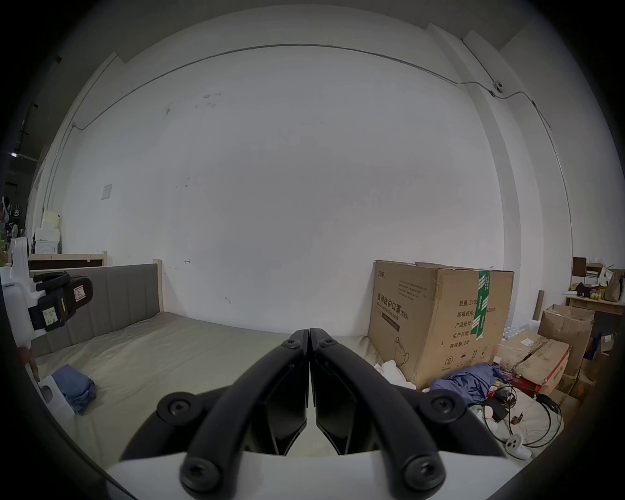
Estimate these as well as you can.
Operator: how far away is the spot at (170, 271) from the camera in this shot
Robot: about 1096 mm
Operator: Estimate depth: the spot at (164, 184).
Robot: about 1100 mm
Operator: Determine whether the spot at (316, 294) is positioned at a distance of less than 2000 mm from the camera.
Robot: yes
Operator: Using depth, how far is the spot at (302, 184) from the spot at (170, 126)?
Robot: about 1441 mm
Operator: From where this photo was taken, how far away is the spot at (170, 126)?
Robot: about 1106 mm
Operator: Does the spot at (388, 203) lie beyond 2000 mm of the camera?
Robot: no
